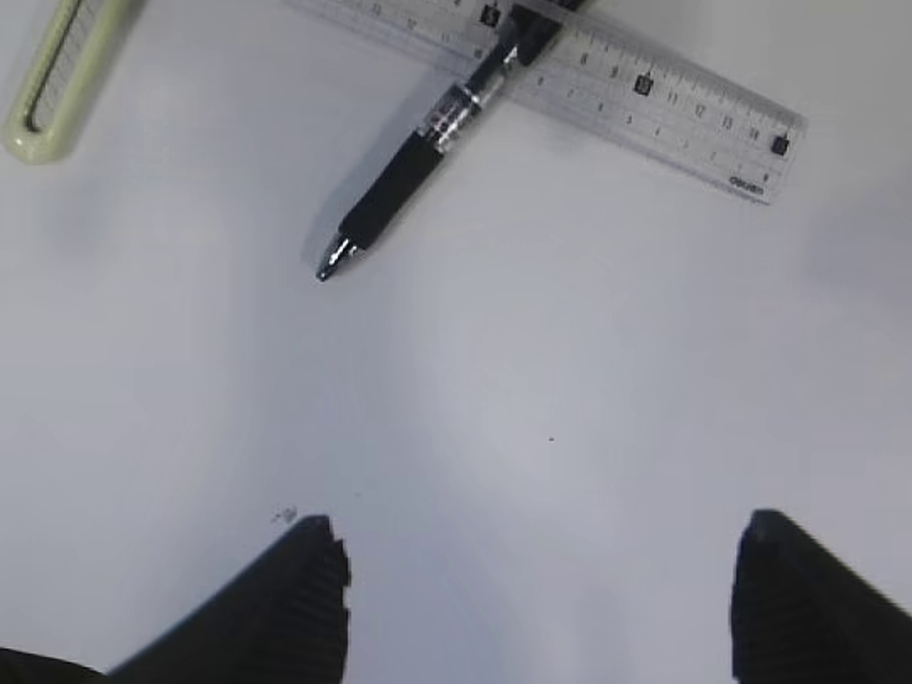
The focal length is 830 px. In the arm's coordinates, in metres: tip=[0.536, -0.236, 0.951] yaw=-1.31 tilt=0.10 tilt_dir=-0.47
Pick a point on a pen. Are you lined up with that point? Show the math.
Pen: pixel (527, 32)
Going straight down, the gripper lands at: (492, 276)
Offset right in the picture ≈ 0.011 m
Offset up in the picture ≈ 0.074 m
Picture right, in the arm's axes = (cos(yaw), sin(yaw)) = (cos(-1.31), sin(-1.31)) = (0.258, -0.966)
Picture up, in the arm's axes = (-sin(yaw), cos(yaw)) = (0.966, 0.258)
Move = offset right × picture right + offset up × picture up = 0.011 × (0.258, -0.966) + 0.074 × (0.966, 0.258) = (0.074, 0.008) m
Goal = tip + move = (0.536, -0.236) + (0.074, 0.008) = (0.610, -0.228) m
Distance to move = √(0.074² + 0.008²) = 0.074 m
Lined up (within 0.02 m)? 0.074 ≥ 0.02, so no
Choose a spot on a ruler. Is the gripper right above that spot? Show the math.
Ruler: pixel (613, 83)
Going straight down, the gripper lands at: (492, 276)
Offset right in the picture ≈ 0.039 m
Offset up in the picture ≈ 0.059 m
Picture right, in the arm's axes = (cos(yaw), sin(yaw)) = (cos(-1.31), sin(-1.31)) = (0.258, -0.966)
Picture up, in the arm's axes = (-sin(yaw), cos(yaw)) = (0.966, 0.258)
Move = offset right × picture right + offset up × picture up = 0.039 × (0.258, -0.966) + 0.059 × (0.966, 0.258) = (0.067, -0.022) m
Goal = tip + move = (0.536, -0.236) + (0.067, -0.022) = (0.603, -0.258) m
Distance to move = √(0.067² + (-0.022)²) = 0.071 m
Lined up (within 0.02 m)? 0.071 ≥ 0.02, so no
